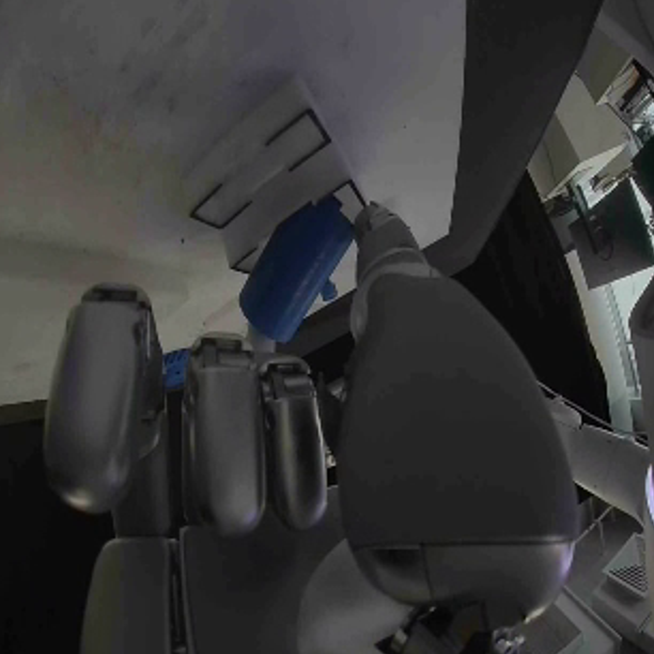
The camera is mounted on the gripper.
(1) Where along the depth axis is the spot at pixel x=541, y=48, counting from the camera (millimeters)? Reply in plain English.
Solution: I'd say 95 millimetres.
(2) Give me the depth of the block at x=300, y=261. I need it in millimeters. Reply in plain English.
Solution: The block at x=300, y=261 sits about 119 millimetres away.
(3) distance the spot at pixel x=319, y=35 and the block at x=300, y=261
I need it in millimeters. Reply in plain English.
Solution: Looks like 70 millimetres.
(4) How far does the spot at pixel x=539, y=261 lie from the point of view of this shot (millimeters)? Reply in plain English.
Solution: About 1128 millimetres.
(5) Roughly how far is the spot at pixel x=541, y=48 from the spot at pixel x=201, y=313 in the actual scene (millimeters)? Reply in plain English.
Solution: ~261 millimetres
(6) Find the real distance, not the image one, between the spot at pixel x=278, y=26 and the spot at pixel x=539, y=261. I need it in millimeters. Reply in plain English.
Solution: About 1489 millimetres.
